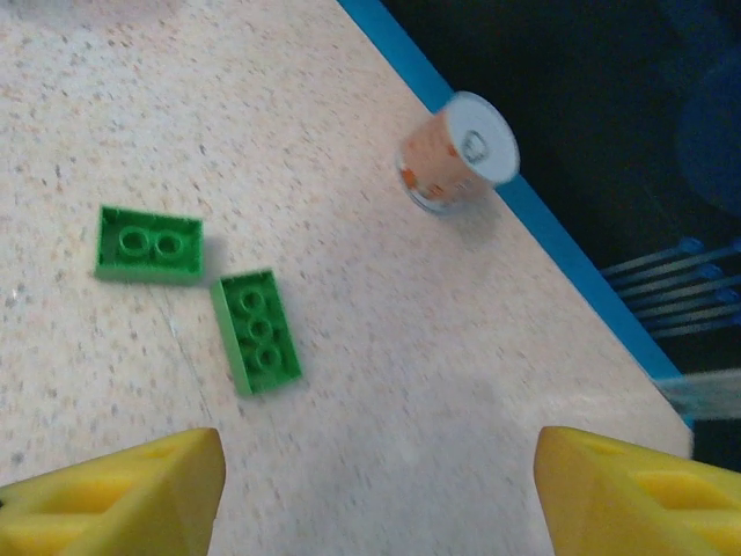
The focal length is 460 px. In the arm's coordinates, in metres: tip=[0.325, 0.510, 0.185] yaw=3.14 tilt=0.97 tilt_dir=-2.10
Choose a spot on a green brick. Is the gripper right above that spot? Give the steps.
Green brick: pixel (142, 246)
Spot straight below the gripper: (177, 445)
Error right in the picture: about -0.031 m
Error up in the picture: about 0.096 m
Picture right, in the arm's axes = (cos(yaw), sin(yaw)) = (cos(3.14), sin(3.14)) = (-1.000, 0.002)
Picture up, in the arm's axes = (-sin(yaw), cos(yaw)) = (-0.002, -1.000)
Move = error right * picture right + error up * picture up = -0.031 * (-1.000, 0.002) + 0.096 * (-0.002, -1.000) = (0.031, -0.096) m
New position = tip + move = (0.325, 0.510) + (0.031, -0.096) = (0.356, 0.414) m
Distance to move = sqrt(0.031^2 + (-0.096)^2) = 0.101 m
Lined up (within 0.02 m)? 0.101 >= 0.02, so no
